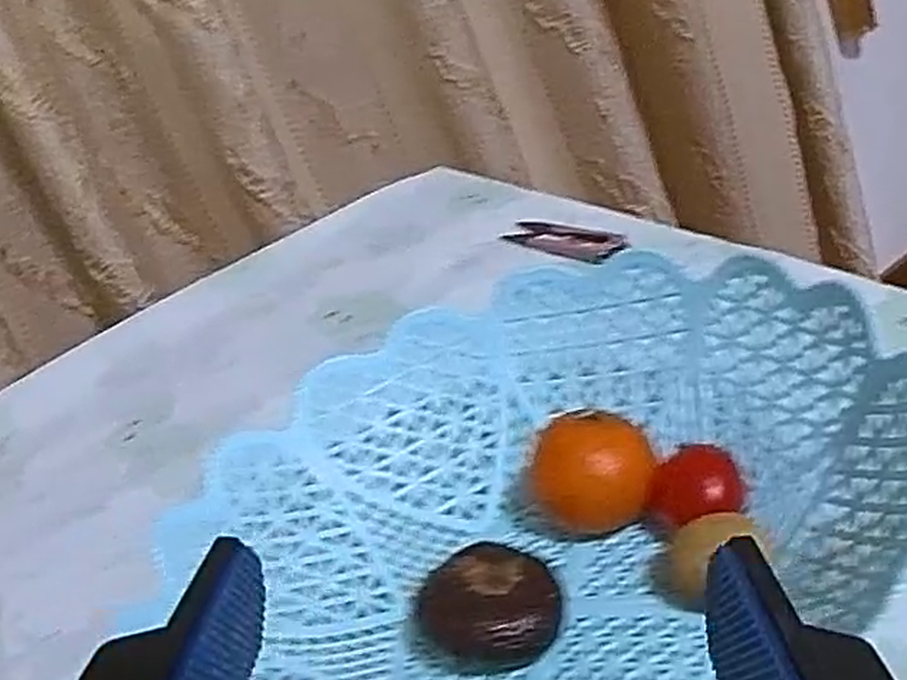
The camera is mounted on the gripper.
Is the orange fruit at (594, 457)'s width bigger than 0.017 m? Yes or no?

yes

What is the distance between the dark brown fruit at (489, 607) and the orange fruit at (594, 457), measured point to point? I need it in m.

0.055 m

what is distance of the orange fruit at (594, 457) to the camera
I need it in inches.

9.9 in

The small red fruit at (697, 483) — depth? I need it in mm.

236 mm

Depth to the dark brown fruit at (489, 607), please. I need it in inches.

8.7 in

